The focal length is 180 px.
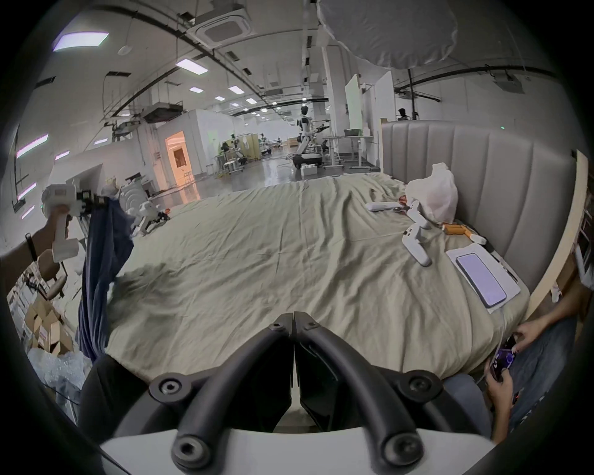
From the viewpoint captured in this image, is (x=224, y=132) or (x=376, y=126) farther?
(x=224, y=132)

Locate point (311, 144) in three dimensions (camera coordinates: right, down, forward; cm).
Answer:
(36.4, -244.7, 419.4)

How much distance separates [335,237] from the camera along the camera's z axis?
489 mm

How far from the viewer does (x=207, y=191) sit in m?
4.059

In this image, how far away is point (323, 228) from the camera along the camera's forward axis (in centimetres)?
54.5

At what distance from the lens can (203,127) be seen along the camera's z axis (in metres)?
5.498

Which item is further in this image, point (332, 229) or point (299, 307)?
point (332, 229)

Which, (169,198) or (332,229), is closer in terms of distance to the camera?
(332,229)

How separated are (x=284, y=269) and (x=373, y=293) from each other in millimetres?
206

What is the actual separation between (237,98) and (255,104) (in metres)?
0.826

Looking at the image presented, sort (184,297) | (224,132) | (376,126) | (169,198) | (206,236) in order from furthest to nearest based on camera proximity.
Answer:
(224,132)
(169,198)
(376,126)
(206,236)
(184,297)

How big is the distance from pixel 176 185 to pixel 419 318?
8322 millimetres

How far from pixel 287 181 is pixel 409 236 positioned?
10.724 feet

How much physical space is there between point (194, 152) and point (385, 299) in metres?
7.860

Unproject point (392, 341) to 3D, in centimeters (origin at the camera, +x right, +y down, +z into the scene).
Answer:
(15.2, 16.5, 22.3)

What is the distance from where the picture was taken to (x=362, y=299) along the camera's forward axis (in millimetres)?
305

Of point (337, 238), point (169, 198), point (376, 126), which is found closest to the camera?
point (337, 238)

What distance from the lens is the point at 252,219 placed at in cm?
68.8

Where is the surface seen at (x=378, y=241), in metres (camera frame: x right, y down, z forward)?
(0.224, 0.009, 0.451)

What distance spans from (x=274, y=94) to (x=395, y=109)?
641.8cm

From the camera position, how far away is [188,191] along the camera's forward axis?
4.588 m

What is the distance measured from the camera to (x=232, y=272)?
42.6cm

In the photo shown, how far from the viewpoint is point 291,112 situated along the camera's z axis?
613.3 cm
